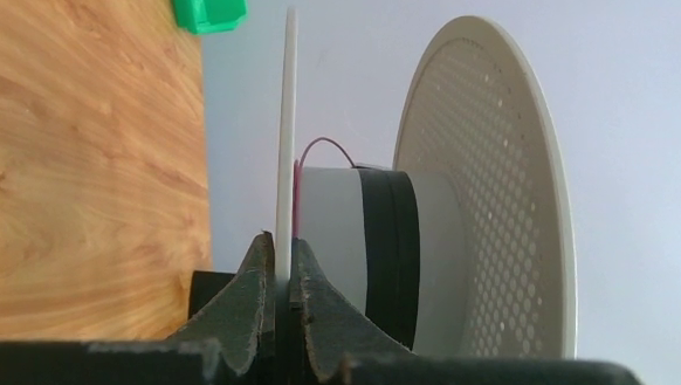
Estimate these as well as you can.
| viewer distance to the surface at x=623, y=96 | 88.0 centimetres |
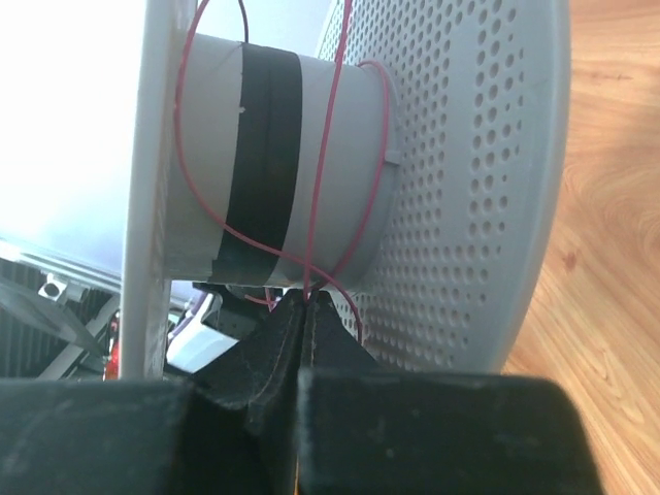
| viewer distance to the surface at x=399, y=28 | 12.6 centimetres |
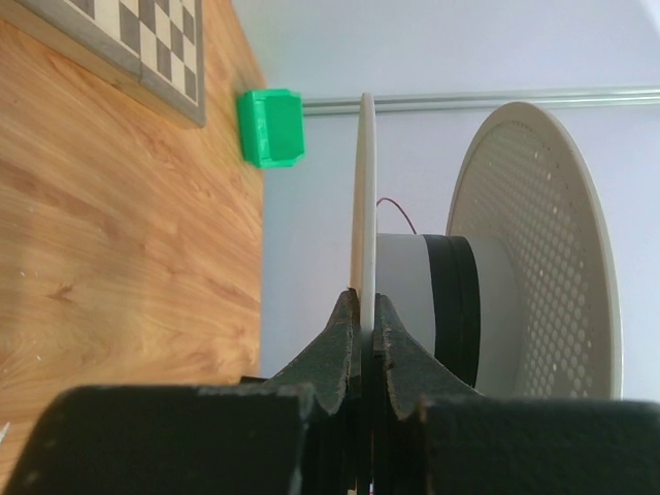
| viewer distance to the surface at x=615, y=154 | 87.3 centimetres |
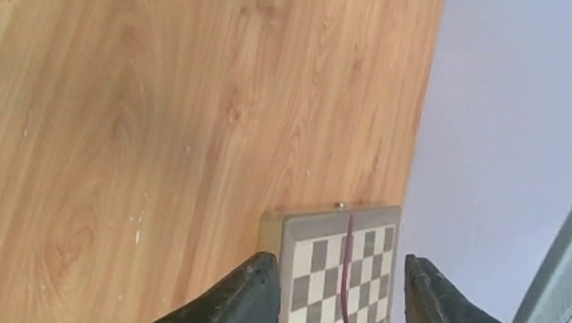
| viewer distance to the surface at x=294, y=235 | 49.3 centimetres |
